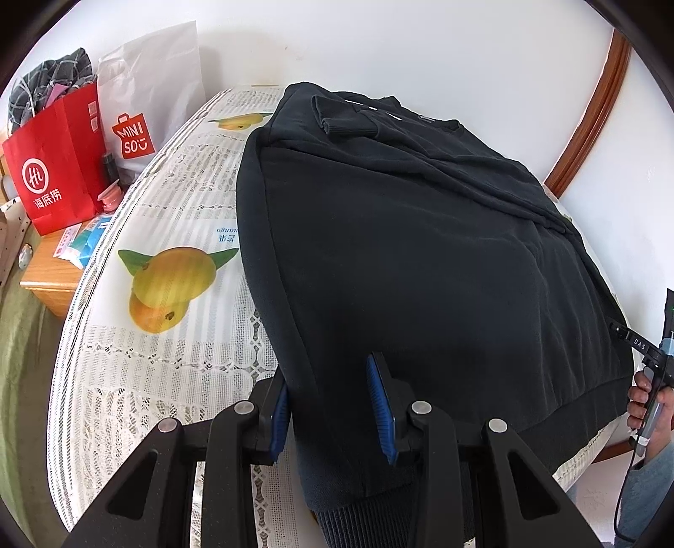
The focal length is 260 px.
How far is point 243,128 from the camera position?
248mm

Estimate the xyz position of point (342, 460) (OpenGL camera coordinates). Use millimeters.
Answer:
(4, -70, -92)

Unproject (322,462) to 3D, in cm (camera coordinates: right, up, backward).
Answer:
(-0.4, -7.0, -9.0)

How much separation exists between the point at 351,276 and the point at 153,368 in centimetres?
12.0

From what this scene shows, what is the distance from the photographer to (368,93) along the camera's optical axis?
0.44 m

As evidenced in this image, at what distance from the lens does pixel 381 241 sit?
0.17 m

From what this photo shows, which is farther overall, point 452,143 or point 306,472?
point 452,143

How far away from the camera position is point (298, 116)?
24.4cm

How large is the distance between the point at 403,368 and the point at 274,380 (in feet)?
0.22

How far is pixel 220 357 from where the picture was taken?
11.8 centimetres

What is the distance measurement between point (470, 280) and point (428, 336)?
0.06m

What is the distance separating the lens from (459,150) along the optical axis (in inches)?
12.99

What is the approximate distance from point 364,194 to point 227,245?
0.11 m

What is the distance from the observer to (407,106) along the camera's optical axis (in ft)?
1.52

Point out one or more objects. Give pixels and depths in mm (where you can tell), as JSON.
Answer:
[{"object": "sweater", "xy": [421, 261], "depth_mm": 165}, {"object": "red bag", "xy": [55, 169]}, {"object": "white bag", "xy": [148, 97]}, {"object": "bed", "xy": [169, 350], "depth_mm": 112}]

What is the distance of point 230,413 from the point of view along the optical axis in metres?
0.07

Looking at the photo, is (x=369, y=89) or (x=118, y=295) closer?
(x=118, y=295)

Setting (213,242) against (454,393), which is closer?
(454,393)
